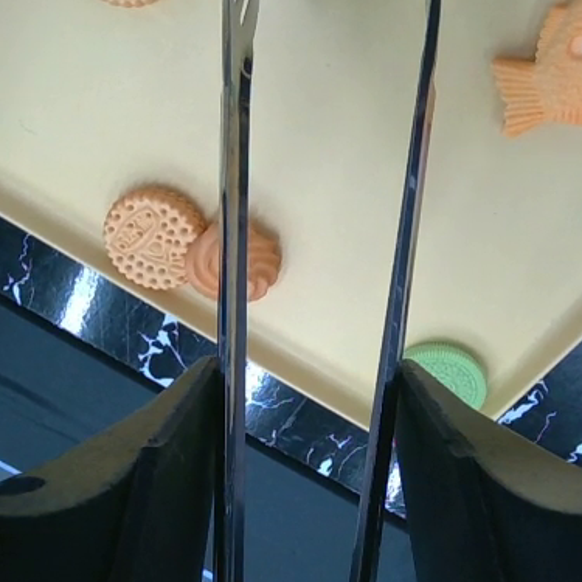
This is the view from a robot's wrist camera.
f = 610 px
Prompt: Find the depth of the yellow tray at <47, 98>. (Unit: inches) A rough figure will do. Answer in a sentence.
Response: Relative to the camera, the yellow tray at <47, 98> sits at a depth of 10 in.

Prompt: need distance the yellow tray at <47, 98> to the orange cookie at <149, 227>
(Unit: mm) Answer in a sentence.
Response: Measured point to point, the yellow tray at <47, 98> and the orange cookie at <149, 227> are 70 mm apart.

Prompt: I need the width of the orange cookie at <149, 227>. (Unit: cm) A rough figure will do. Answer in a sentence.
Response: Measured across, the orange cookie at <149, 227> comes to 4 cm.

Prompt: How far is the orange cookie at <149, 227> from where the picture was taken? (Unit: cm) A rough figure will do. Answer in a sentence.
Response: The distance between the lens and the orange cookie at <149, 227> is 27 cm.

